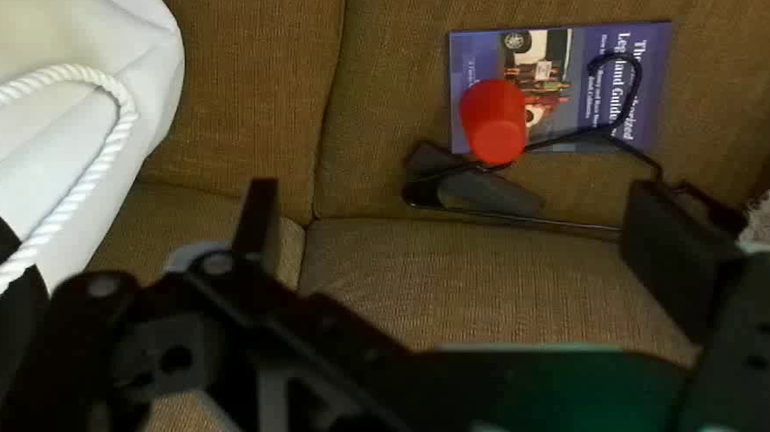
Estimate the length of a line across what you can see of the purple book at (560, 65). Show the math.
True span ≈ 12.4 cm
Endpoints: (560, 27), (561, 132)
Span in pixels = √((561 - 560)² + (132 - 27)²) = 105 px
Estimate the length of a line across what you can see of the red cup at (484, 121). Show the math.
True span ≈ 7.0 cm
Endpoints: (461, 123), (525, 120)
Span in pixels = √((525 - 461)² + (123 - 120)²) = 64 px
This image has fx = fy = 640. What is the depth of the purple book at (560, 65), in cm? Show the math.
Distance = focal length × true span / span in pixels = 640 × 12.4 / 105 = 75.6 cm
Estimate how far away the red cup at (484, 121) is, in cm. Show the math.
Distance = focal length × true span / span in pixels = 640 × 7.0 / 64 = 70.0 cm
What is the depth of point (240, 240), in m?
0.127
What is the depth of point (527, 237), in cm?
80.2
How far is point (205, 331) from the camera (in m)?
0.112
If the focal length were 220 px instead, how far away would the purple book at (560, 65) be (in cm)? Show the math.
Distance = focal length × true span / span in pixels = 220 × 12.4 / 105 = 26.0 cm
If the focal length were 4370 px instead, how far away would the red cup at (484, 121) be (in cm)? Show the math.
Distance = focal length × true span / span in pixels = 4370 × 7.0 / 64 = 478.0 cm
